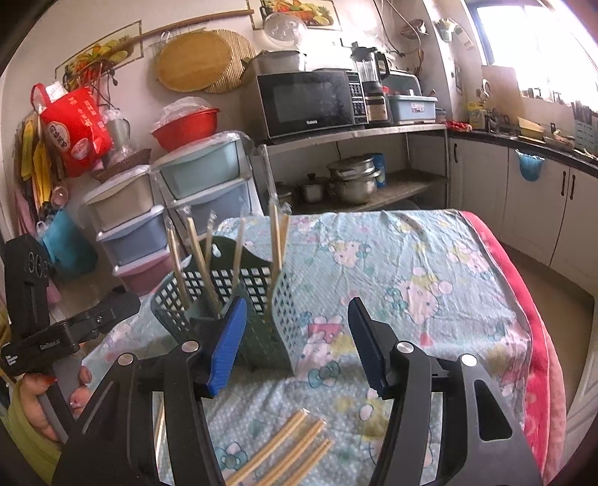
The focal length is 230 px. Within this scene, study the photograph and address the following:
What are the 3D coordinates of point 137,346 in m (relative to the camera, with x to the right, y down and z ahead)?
(-0.295, 0.186, 0.319)

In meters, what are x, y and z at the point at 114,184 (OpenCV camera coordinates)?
(-0.649, -0.218, 0.605)

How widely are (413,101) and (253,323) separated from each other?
1.34 m

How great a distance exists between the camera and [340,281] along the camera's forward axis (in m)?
0.39

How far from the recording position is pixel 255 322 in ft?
0.71

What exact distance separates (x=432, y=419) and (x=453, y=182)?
1478 mm

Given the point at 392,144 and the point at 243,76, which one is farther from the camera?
the point at 392,144

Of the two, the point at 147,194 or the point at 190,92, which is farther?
the point at 190,92

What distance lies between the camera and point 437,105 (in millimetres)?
1201

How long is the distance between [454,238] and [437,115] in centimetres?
118.2

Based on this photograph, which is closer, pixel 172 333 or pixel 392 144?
pixel 172 333

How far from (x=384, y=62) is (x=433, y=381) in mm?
1246

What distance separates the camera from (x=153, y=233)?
0.76 metres

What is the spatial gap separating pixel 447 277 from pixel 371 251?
0.535 feet

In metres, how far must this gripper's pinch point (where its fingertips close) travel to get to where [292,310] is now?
0.15

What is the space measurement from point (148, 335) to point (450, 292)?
53.1 centimetres

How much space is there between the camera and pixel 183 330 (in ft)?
0.83

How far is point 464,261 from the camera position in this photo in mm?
346

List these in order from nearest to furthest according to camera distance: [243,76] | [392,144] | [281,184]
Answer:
1. [243,76]
2. [281,184]
3. [392,144]

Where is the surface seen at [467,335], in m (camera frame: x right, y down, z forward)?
(0.225, 0.117, 0.223)

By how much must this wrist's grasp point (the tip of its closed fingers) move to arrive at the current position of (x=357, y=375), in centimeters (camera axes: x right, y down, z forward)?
(6.9, 11.2, 9.8)

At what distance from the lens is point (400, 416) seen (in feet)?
0.15

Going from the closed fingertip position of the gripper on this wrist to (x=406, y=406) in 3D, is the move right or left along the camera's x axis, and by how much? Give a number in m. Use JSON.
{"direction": "right", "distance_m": 0.030}

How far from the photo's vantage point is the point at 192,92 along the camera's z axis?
0.83 m

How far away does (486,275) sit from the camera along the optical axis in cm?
29.7

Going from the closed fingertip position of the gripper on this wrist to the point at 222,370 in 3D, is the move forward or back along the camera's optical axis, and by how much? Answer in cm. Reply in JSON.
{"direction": "back", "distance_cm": 5.4}

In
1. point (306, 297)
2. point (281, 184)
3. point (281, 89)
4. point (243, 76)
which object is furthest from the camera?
point (281, 184)
